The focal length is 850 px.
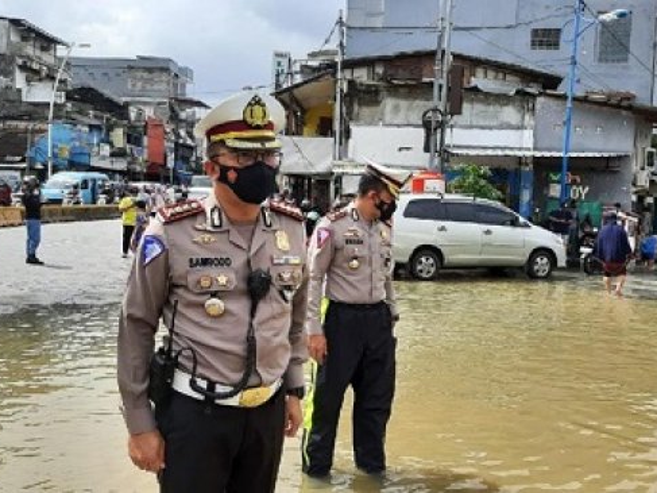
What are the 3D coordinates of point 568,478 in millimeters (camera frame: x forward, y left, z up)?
(5093, -1444, -1395)

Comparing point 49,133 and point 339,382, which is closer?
point 339,382

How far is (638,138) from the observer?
27404 mm

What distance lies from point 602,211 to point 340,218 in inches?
884

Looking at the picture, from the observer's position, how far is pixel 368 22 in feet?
141

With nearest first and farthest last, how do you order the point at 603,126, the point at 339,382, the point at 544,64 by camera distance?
the point at 339,382
the point at 603,126
the point at 544,64

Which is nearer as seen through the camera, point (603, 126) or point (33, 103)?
point (603, 126)

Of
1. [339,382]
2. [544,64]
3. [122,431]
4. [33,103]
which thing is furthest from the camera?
[33,103]

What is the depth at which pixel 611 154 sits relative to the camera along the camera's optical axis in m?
25.6

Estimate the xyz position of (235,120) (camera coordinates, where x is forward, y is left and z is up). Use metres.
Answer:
(2.84, 0.31, 0.42)

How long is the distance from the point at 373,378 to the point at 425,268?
1272 cm

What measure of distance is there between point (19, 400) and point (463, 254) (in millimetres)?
12231

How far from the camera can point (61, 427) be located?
234 inches

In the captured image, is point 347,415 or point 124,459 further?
point 347,415

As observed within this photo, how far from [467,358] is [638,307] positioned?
6.50 metres

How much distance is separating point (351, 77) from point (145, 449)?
27601 millimetres

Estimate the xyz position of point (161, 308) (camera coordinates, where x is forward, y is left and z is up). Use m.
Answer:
(2.81, 0.55, -0.20)

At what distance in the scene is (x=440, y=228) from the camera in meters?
17.5

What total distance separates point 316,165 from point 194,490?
2505 cm

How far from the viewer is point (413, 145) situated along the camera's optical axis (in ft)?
89.6

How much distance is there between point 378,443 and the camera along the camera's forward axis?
195 inches

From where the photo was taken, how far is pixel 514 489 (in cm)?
488

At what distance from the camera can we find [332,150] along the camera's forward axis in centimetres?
2751
